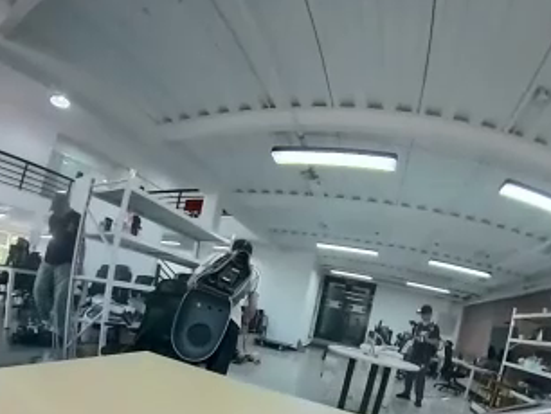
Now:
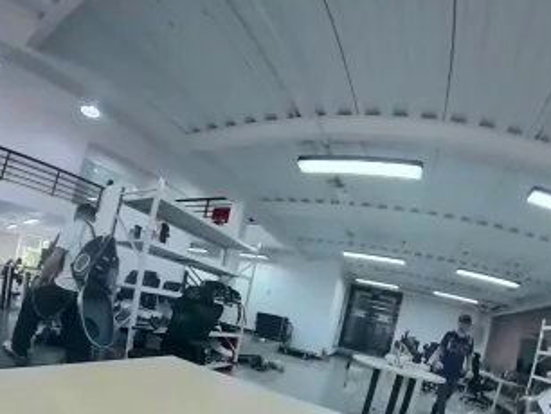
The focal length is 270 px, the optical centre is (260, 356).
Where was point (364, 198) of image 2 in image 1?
[338, 190]
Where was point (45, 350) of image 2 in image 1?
[17, 349]
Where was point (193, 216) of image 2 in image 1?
[166, 208]
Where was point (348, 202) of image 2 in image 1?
[322, 194]
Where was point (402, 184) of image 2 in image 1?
[376, 176]
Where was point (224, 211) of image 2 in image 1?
[196, 203]
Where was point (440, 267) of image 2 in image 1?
[412, 258]
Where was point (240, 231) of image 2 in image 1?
[213, 223]
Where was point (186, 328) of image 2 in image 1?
[160, 322]
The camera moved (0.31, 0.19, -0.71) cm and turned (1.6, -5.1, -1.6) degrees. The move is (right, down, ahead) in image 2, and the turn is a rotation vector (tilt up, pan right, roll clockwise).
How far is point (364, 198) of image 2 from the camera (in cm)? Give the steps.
In image 1: (338, 190)
Lens distortion: too large to triangulate
Depth ≈ 327.7 cm
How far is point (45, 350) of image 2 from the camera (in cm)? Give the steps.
In image 1: (17, 349)
Lens distortion: too large to triangulate
Depth ≈ 214.7 cm
